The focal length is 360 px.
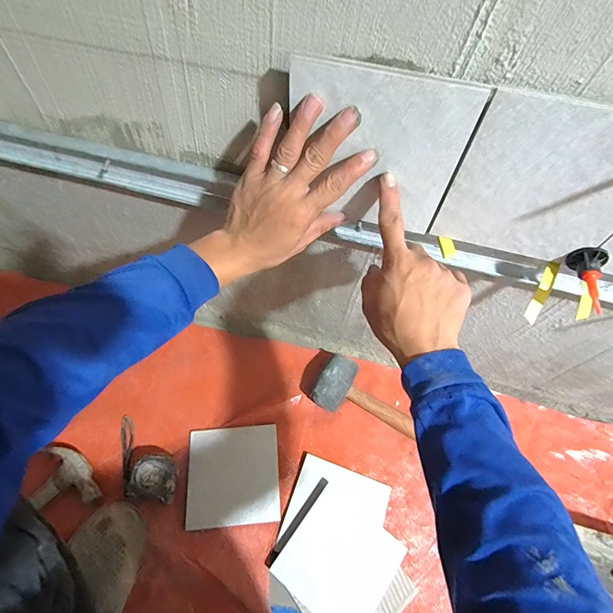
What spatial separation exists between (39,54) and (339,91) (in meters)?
0.311

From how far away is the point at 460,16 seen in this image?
0.792ft

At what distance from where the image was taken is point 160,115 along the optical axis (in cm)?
37.7

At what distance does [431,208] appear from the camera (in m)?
0.350

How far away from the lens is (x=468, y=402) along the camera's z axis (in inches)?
10.44

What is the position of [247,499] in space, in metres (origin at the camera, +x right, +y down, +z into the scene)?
(-0.096, 0.316, 0.590)

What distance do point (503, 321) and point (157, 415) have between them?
59.7cm

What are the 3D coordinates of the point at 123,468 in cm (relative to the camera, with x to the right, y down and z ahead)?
(-31.1, 27.5, 61.2)

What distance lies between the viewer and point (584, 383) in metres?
0.586

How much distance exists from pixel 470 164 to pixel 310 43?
0.161 meters

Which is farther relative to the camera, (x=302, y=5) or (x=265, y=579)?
(x=265, y=579)

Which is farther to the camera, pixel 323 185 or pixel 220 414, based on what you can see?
pixel 220 414

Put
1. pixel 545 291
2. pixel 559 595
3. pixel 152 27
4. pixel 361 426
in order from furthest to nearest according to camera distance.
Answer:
pixel 361 426, pixel 545 291, pixel 152 27, pixel 559 595

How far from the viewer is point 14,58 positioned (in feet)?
1.213

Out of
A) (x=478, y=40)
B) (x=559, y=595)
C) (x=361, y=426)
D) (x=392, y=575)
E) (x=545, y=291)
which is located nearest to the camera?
(x=559, y=595)

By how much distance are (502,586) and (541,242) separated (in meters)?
0.288

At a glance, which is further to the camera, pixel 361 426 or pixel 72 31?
pixel 361 426

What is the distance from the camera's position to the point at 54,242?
69.9 centimetres

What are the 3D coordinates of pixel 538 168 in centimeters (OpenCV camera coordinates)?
(18.7, -11.1, 29.0)

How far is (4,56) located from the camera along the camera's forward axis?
1.222 feet

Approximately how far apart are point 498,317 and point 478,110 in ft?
1.063

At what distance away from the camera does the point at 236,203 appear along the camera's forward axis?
344mm

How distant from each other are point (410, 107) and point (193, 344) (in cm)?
58.6
